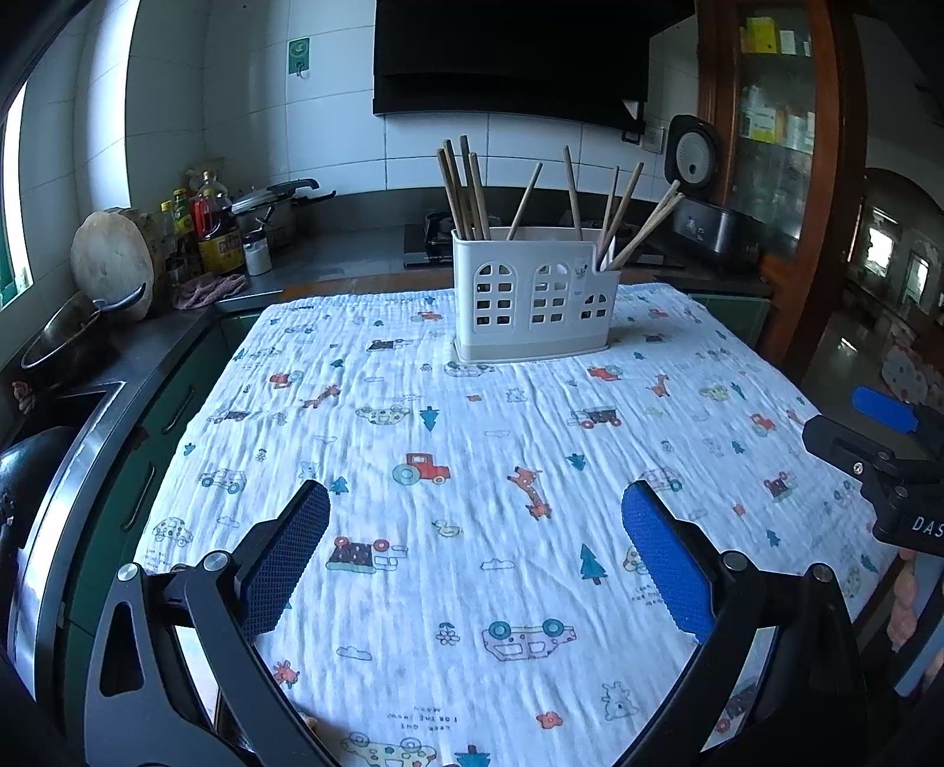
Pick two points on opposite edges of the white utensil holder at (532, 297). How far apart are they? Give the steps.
True span ≈ 15.8 cm
Edge pixels: (535, 227), (538, 359)
Span in the image = √((538 - 535)² + (359 - 227)²) = 132 px
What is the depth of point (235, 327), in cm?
68.2
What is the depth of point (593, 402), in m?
0.359
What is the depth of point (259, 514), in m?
0.243
